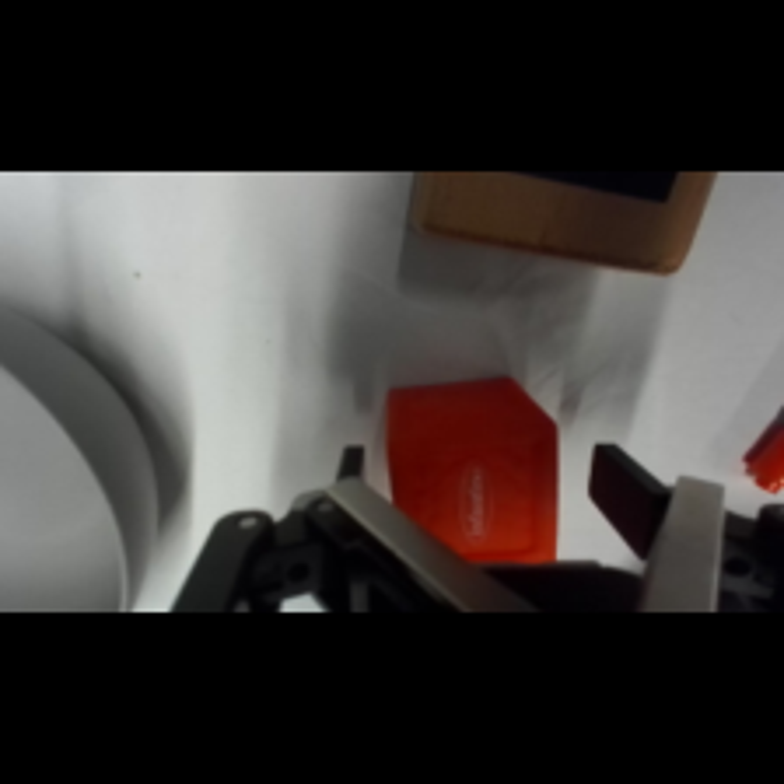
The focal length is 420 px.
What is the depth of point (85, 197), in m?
0.162
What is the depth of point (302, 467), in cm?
19.5
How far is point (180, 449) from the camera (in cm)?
19.2
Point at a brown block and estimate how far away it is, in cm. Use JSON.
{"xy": [610, 225], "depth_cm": 13.2}
